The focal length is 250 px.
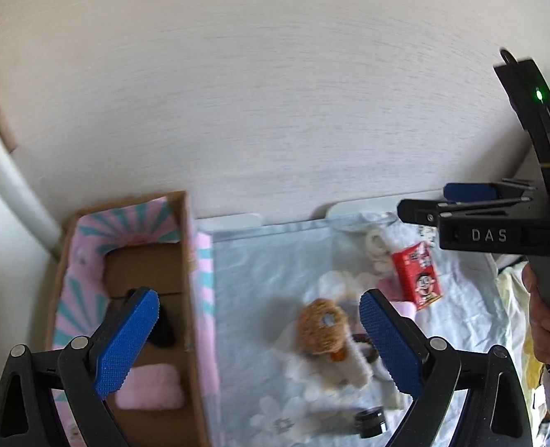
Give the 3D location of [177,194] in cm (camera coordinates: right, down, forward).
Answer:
(-12.0, -3.7, 29.7)

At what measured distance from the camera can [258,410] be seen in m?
0.224

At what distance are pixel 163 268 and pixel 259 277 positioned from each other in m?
0.141

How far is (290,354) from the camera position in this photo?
0.877ft

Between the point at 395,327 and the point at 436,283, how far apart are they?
0.284 m

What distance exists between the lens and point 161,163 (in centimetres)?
26.4

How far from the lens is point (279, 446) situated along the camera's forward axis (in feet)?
0.625

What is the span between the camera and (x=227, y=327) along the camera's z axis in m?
0.292

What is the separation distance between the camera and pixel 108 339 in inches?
2.54

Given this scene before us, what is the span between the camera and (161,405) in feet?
0.702

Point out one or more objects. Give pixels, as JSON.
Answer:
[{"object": "sorting box", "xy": [186, 297]}]

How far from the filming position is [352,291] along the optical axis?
0.315m

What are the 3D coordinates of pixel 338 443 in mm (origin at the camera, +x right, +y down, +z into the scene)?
(74, 233, 190)

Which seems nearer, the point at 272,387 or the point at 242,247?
the point at 272,387

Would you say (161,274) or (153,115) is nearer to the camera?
(153,115)

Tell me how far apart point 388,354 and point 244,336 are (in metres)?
0.238

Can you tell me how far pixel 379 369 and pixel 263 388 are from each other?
137 millimetres

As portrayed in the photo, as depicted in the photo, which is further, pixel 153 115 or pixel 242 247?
pixel 242 247
